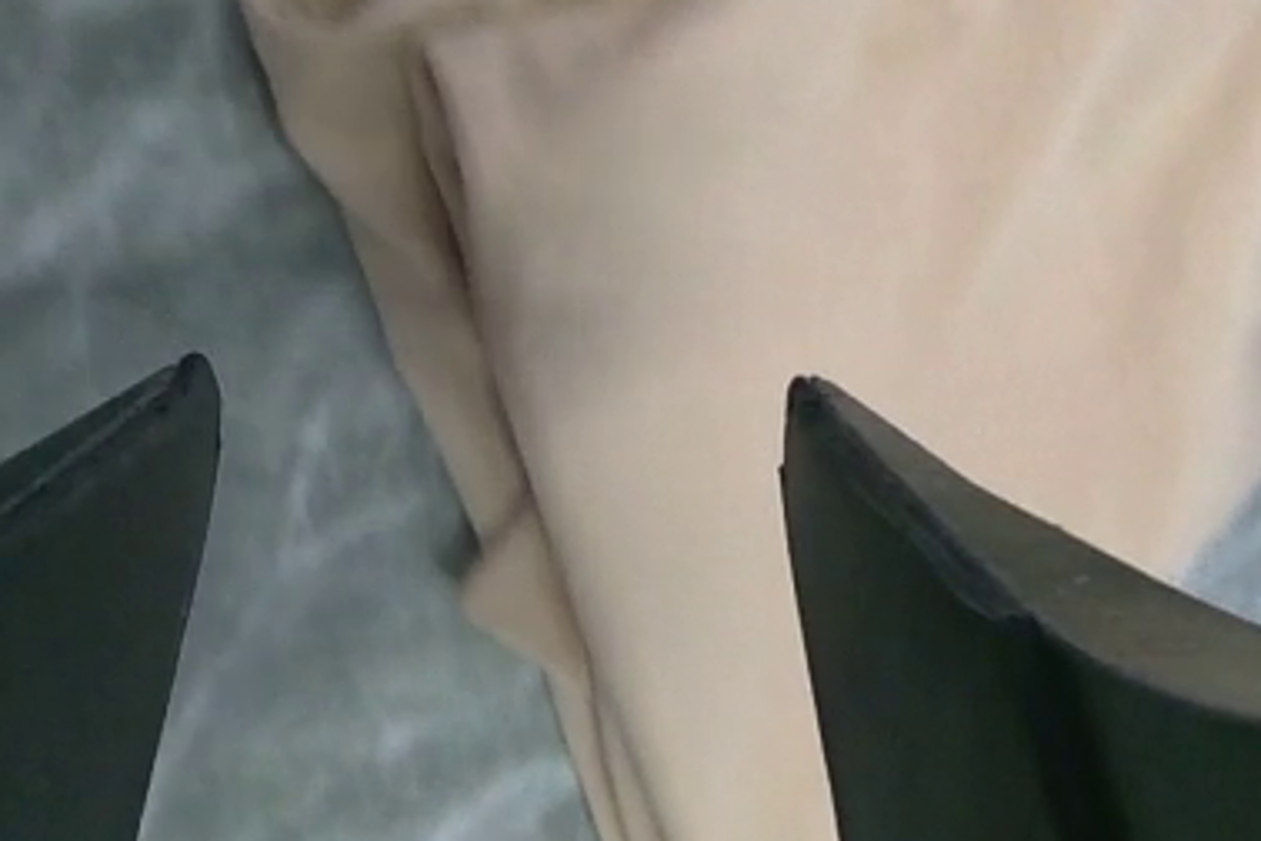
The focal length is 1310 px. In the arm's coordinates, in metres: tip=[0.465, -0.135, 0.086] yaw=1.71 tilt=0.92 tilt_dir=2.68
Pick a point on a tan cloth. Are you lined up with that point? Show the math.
Tan cloth: pixel (882, 35)
Spot straight below the gripper: (246, 293)
Offset right in the picture ≈ 0.115 m
Offset up in the picture ≈ 0.041 m
Picture right, in the arm's axes = (cos(yaw), sin(yaw)) = (cos(1.71), sin(1.71)) = (-0.139, 0.990)
Picture up, in the arm's axes = (-sin(yaw), cos(yaw)) = (-0.990, -0.139)
Move = offset right × picture right + offset up × picture up = 0.115 × (-0.139, 0.990) + 0.041 × (-0.990, -0.139) = (-0.057, 0.108) m
Target = tip + move = (0.465, -0.135) + (-0.057, 0.108) = (0.408, -0.027) m
Length of the move = √((-0.057)² + 0.108²) = 0.122 m
Lined up (within 0.02 m)? 0.122 ≥ 0.02, so no
